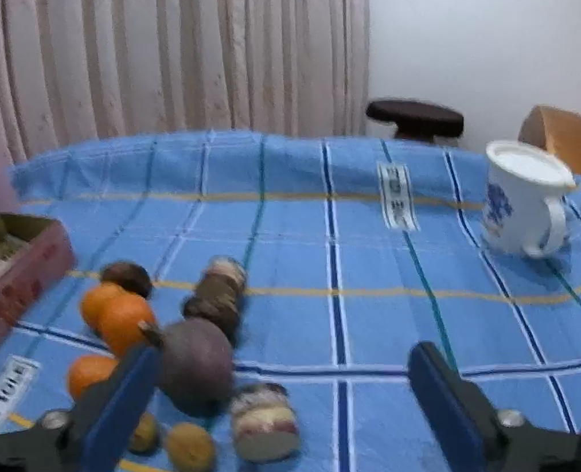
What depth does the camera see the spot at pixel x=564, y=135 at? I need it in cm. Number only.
96.6
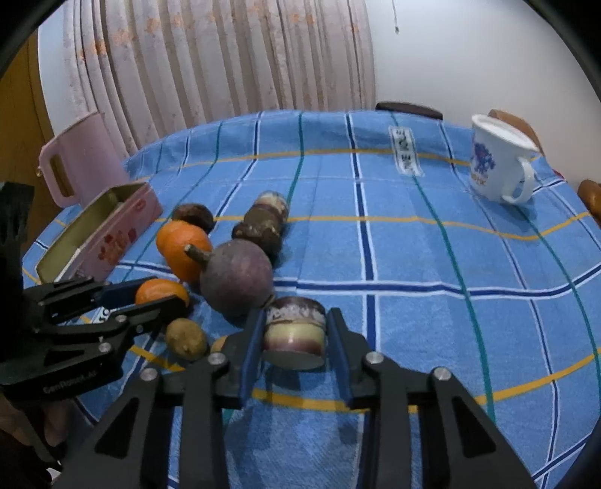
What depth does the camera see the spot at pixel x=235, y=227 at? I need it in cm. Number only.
17.7
